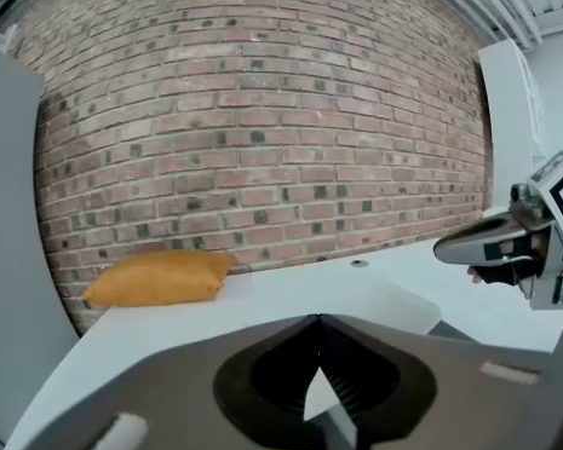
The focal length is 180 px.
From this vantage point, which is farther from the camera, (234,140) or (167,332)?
(234,140)

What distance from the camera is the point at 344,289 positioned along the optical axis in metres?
0.418

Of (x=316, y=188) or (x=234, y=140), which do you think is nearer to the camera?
(x=234, y=140)

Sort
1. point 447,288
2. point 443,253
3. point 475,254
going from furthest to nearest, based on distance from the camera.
1. point 447,288
2. point 443,253
3. point 475,254

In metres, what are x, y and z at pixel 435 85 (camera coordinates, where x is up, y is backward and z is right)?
(0.690, -0.549, 0.693)

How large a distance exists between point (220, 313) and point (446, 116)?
119.3cm

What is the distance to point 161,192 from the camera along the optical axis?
1.645 feet

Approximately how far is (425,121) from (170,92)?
0.961 m

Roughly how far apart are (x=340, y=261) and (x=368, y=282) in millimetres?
152

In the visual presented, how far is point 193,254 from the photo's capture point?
0.446 m

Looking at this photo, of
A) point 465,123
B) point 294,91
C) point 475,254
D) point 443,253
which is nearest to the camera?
point 475,254

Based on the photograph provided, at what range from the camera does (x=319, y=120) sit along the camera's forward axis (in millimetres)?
525

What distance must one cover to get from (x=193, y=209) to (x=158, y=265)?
19.0 cm

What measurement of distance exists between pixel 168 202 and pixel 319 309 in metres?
0.494

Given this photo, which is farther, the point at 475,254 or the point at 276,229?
the point at 276,229

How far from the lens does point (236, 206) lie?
0.540 metres

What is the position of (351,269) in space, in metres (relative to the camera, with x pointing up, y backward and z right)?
(-0.136, -0.515, 0.209)

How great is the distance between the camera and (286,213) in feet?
1.857

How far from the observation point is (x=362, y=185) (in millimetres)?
588

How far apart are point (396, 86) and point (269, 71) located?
0.499 meters

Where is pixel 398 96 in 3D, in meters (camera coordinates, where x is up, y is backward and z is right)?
(0.525, -0.540, 0.440)

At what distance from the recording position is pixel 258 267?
0.584 m

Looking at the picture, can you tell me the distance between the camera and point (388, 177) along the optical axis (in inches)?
23.52
